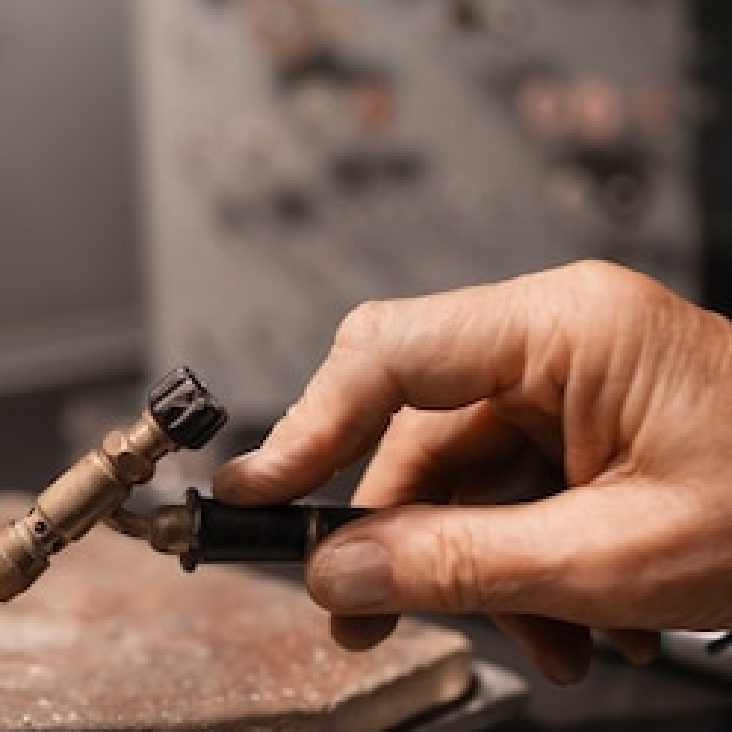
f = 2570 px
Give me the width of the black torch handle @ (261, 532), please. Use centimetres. Approximately 1 centimetre.
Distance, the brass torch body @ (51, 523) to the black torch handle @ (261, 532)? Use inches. roughly 2 inches
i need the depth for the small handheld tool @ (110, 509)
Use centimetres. 51 centimetres or so.
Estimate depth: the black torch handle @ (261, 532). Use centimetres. Somewhere near 53 centimetres.
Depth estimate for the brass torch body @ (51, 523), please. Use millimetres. It's about 508 millimetres away.
